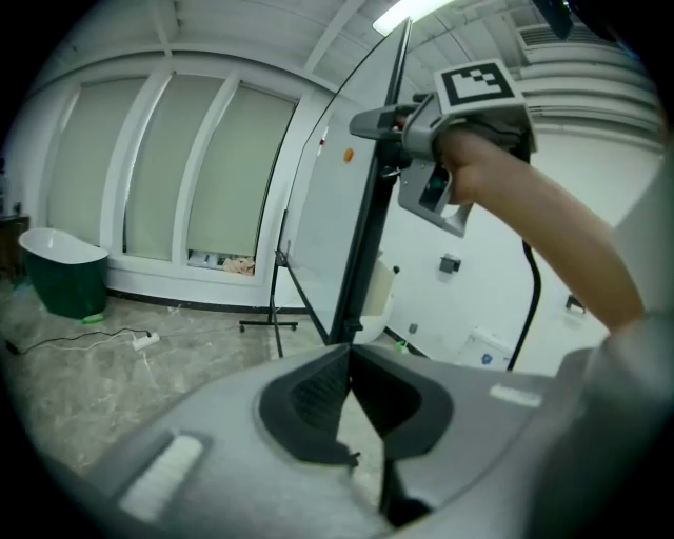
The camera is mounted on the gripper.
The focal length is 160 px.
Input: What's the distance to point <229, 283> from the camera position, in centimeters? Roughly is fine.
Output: approx. 133 cm
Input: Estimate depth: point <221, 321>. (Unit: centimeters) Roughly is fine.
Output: approx. 119 cm
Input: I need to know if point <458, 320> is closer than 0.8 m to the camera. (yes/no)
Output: no
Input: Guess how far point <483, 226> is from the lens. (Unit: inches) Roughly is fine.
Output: approx. 40 in
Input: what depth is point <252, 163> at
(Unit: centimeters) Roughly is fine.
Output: approx. 124 cm
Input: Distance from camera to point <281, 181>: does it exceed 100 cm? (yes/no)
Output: yes
